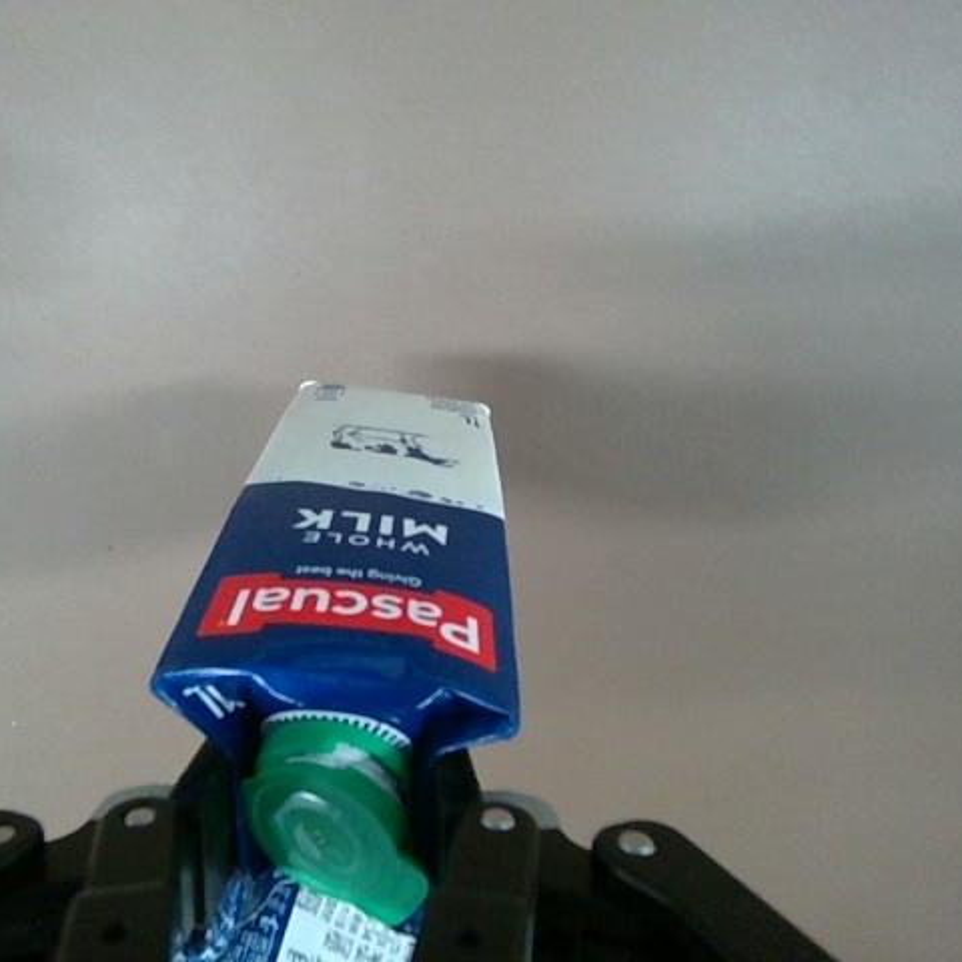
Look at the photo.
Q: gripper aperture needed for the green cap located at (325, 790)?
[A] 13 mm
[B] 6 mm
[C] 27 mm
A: C
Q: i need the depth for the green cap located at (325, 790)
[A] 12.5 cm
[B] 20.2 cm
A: A
